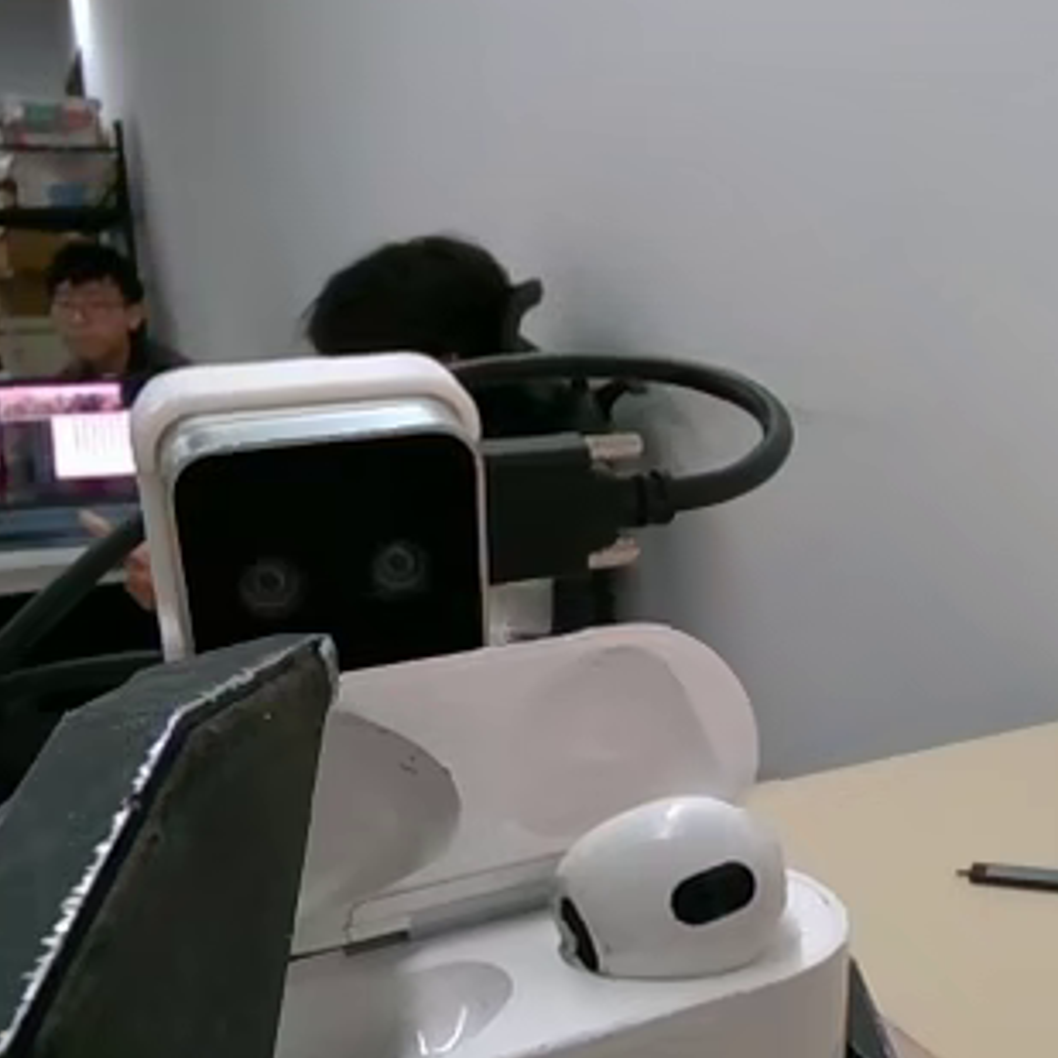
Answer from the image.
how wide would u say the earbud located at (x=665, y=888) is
0.023 m.
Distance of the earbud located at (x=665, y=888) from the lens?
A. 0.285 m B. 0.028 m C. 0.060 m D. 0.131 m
D
